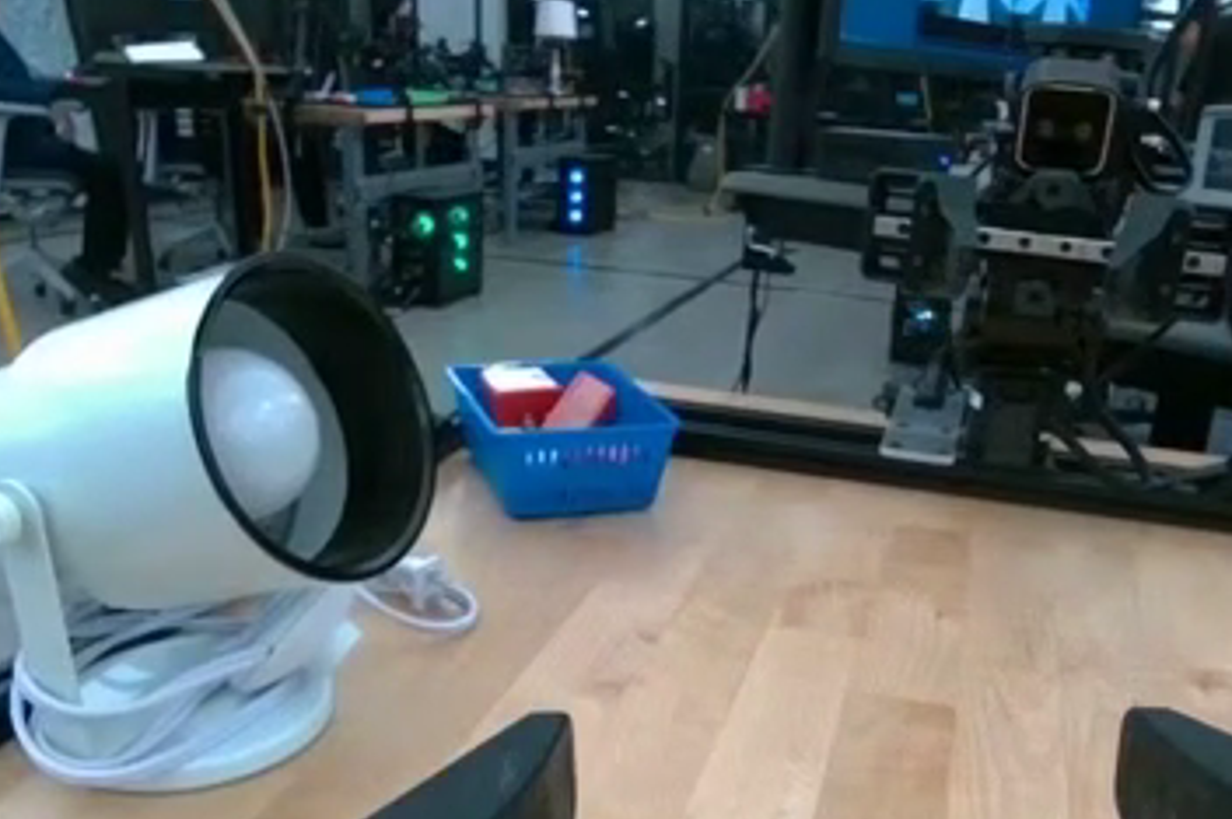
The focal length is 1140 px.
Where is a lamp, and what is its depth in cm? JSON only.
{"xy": [180, 467], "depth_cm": 32.7}
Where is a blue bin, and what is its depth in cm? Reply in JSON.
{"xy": [561, 470], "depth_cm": 65.6}
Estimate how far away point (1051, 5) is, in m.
1.066
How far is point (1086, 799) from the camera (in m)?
0.439
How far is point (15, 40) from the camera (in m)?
4.198
